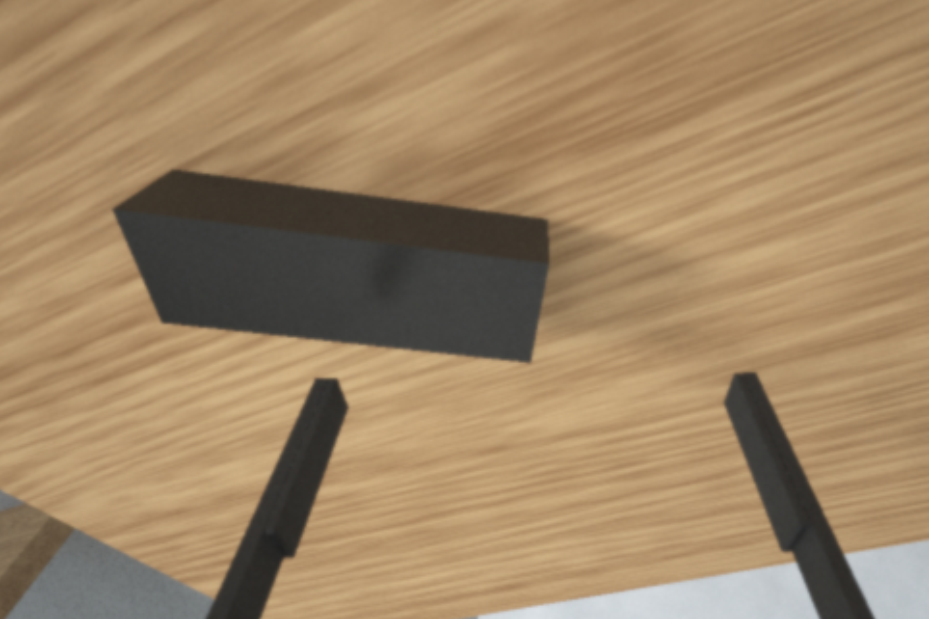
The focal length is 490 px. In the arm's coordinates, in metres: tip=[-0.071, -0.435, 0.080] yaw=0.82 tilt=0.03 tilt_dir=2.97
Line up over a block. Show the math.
Block: at (338, 265)
Where the gripper would land: (537, 283)
Offset right in the picture ≈ -0.047 m
Offset up in the picture ≈ 0.021 m
Picture right, in the arm's axes = (cos(yaw), sin(yaw)) = (cos(0.82), sin(0.82)) = (0.682, 0.731)
Picture up, in the arm's axes = (-sin(yaw), cos(yaw)) = (-0.731, 0.682)
Move = offset right × picture right + offset up × picture up = -0.047 × (0.682, 0.731) + 0.021 × (-0.731, 0.682) = (-0.047, -0.020) m
Target = tip + move = (-0.071, -0.435) + (-0.047, -0.020) = (-0.118, -0.455) m
Length of the move = √((-0.047)² + (-0.020)²) = 0.051 m
Lined up before moving (within 0.02 m)? 0.051 ≥ 0.02, so no
